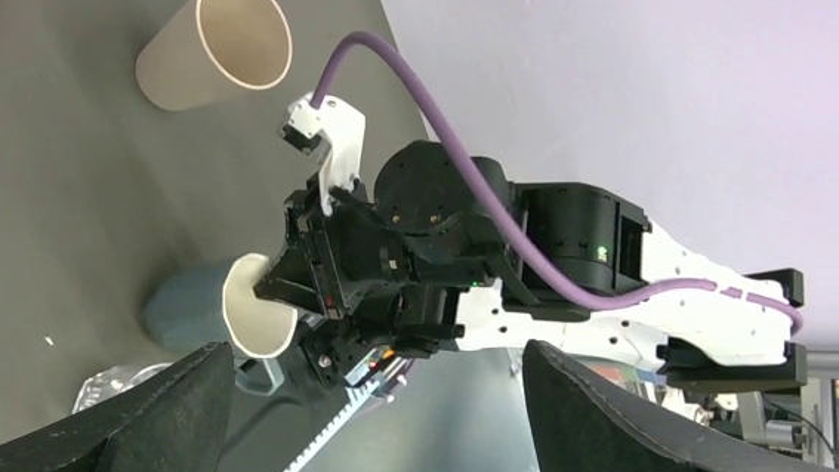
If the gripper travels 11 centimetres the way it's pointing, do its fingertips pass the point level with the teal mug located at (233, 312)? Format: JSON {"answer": false}
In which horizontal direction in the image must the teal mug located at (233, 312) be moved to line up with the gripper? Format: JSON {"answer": "right"}
